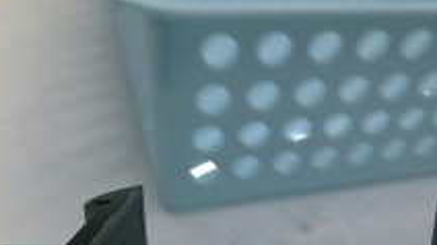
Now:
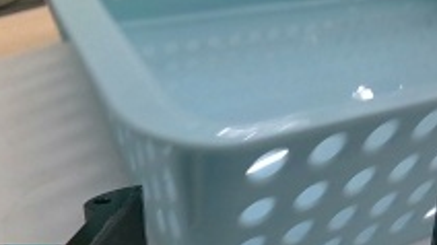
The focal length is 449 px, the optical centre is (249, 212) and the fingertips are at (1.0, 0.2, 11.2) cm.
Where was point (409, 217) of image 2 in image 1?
[367, 150]
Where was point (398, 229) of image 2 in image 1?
[358, 161]
